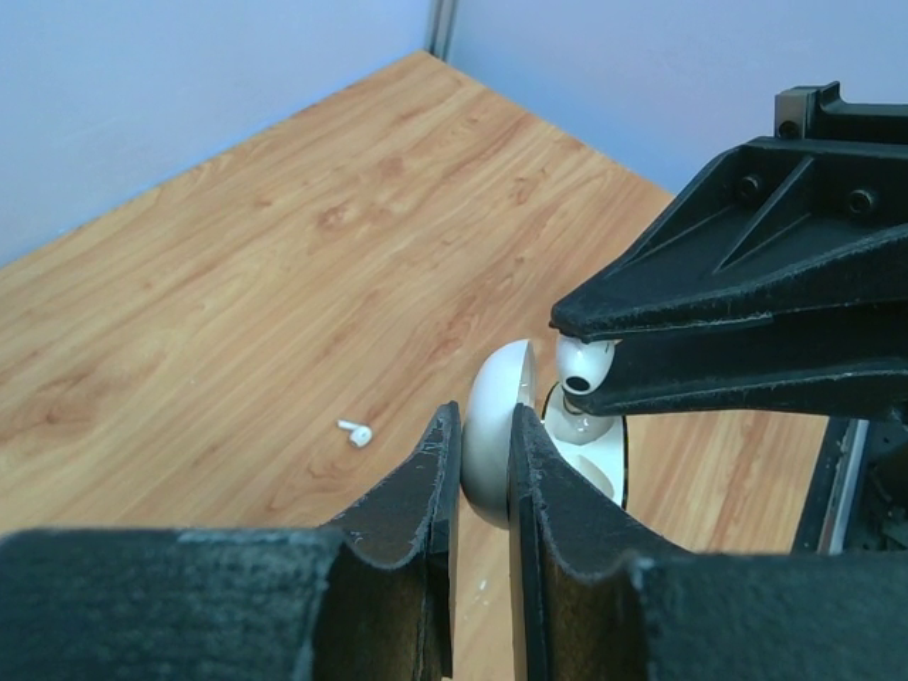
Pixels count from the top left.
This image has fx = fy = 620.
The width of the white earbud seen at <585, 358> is 13 mm.
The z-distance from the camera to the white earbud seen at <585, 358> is 148 mm.
